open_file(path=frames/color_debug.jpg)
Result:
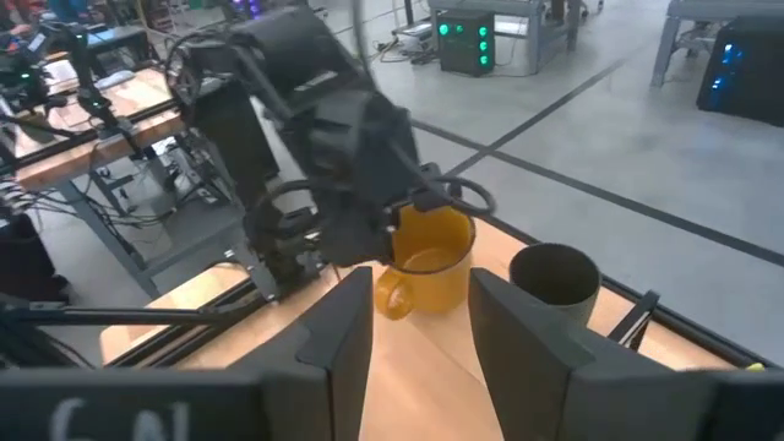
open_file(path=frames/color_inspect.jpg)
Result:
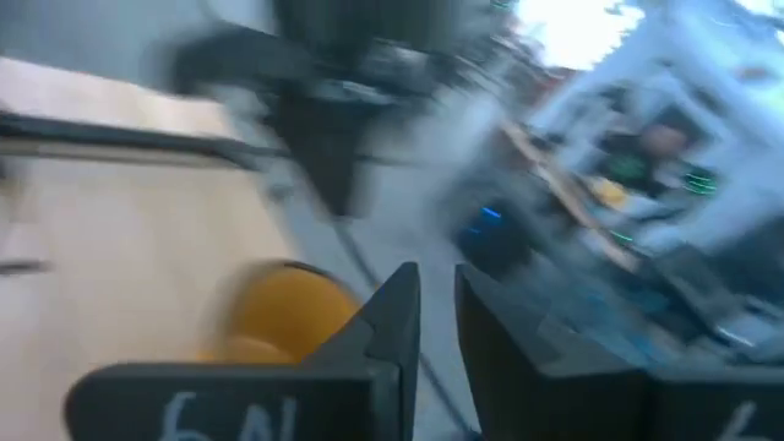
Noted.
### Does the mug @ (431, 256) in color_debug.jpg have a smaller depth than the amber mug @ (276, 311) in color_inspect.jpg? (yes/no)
No.

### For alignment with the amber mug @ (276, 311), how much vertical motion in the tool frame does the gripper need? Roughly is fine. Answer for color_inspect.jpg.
Down: 9 centimetres.

